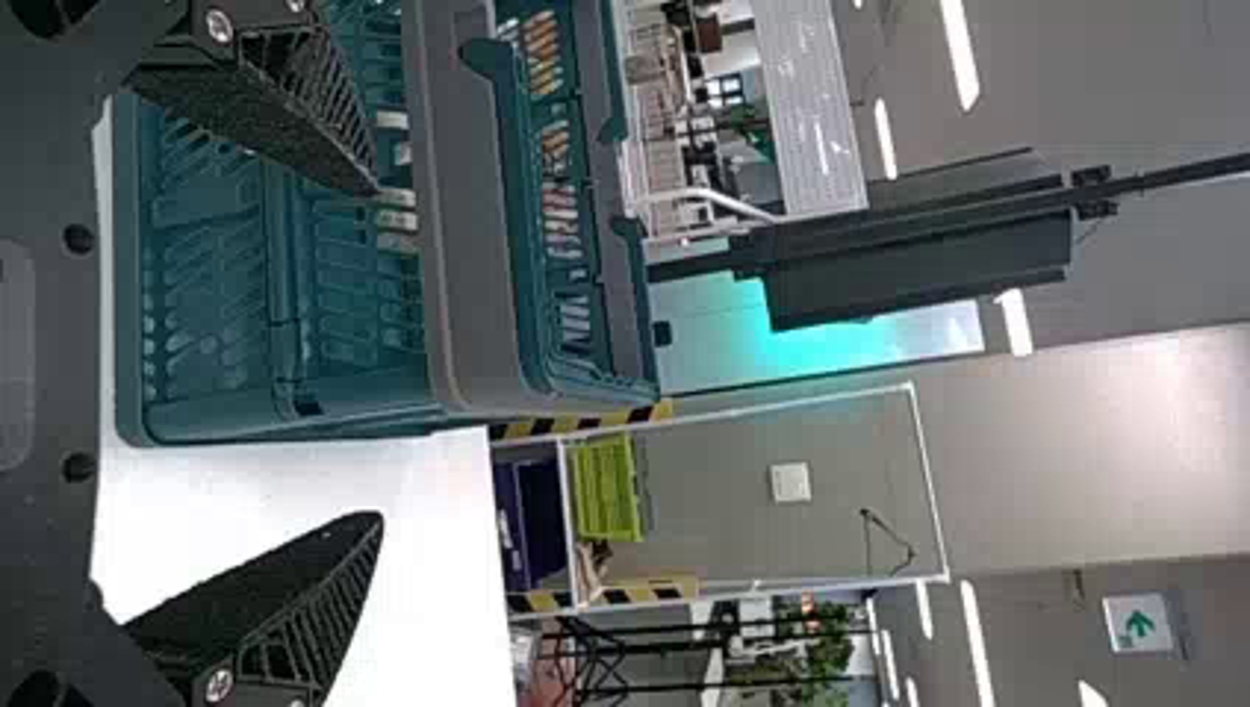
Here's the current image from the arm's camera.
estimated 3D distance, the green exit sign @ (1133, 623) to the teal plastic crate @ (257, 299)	363.5 cm
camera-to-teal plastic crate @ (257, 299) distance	35.0 cm
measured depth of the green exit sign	278.8 cm
